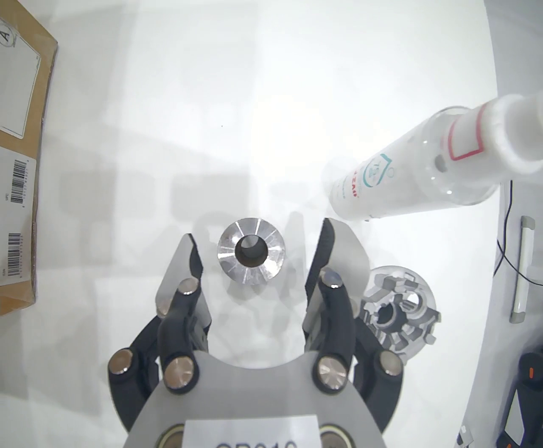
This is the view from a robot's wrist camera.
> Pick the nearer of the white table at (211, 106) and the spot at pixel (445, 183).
spot at pixel (445, 183)
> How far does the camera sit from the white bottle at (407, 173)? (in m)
0.083
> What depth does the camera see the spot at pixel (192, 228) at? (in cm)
16.3
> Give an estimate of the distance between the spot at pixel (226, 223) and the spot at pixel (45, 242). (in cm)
15.0
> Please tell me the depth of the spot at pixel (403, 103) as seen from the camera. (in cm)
16.7
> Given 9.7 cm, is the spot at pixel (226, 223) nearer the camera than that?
no
